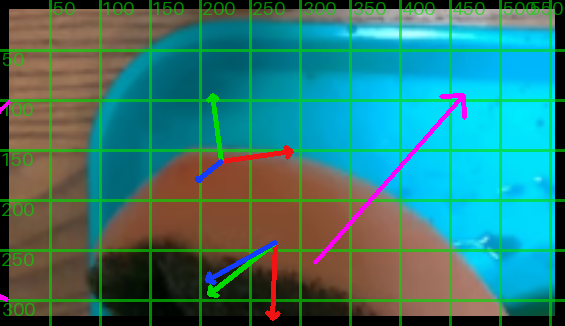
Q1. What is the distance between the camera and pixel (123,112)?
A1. 205 millimeters

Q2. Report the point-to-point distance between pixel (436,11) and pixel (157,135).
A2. 103 millimeters

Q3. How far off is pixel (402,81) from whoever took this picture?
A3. 209 millimeters

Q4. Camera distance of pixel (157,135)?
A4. 214 millimeters

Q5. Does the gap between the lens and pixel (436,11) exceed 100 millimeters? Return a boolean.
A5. true

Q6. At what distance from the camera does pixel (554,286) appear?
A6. 217 millimeters

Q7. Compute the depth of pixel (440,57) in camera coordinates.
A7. 202 millimeters

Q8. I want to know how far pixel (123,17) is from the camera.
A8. 213 millimeters

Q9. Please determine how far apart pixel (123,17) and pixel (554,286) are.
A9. 178 millimeters

